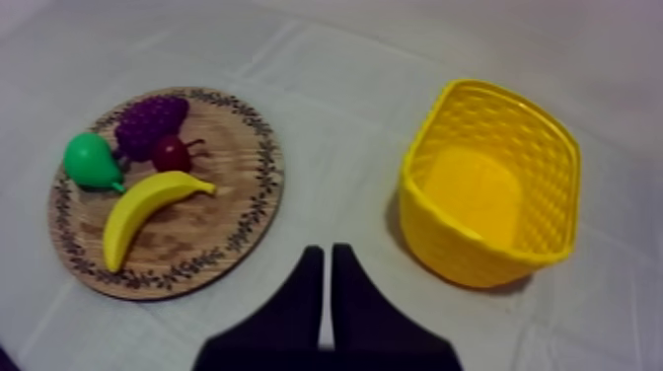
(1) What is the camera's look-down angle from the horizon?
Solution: About 55 deg
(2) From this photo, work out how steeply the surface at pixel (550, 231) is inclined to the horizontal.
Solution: About 76 deg
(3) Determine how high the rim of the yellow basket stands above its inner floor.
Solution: About 0.11 metres
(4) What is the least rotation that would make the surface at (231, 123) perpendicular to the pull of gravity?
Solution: About 9 deg
